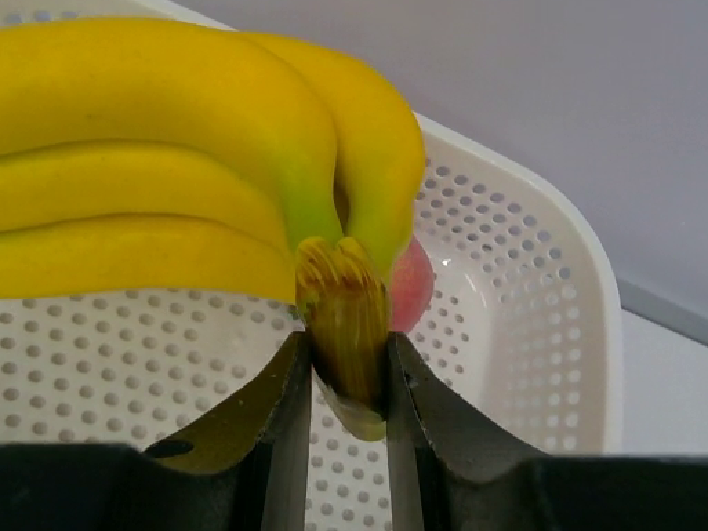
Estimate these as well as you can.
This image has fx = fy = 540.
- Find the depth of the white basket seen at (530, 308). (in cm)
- 32.0 cm
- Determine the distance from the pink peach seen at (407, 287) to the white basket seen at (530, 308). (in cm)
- 10.3 cm
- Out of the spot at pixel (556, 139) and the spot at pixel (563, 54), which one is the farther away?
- The spot at pixel (556, 139)
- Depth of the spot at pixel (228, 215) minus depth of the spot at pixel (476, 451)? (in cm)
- 9.8 cm
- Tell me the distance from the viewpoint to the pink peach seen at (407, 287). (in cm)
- 25.7 cm
